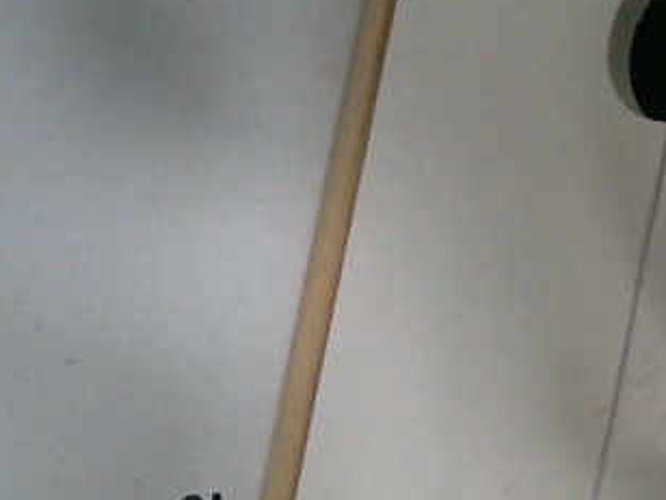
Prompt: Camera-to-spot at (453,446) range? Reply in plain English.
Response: The distance from the camera to the spot at (453,446) is 209 mm.

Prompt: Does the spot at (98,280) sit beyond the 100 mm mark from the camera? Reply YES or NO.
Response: YES

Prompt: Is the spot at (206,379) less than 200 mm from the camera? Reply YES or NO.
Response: NO

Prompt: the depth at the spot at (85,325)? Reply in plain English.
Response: In this image, the depth of the spot at (85,325) is roughly 238 mm.

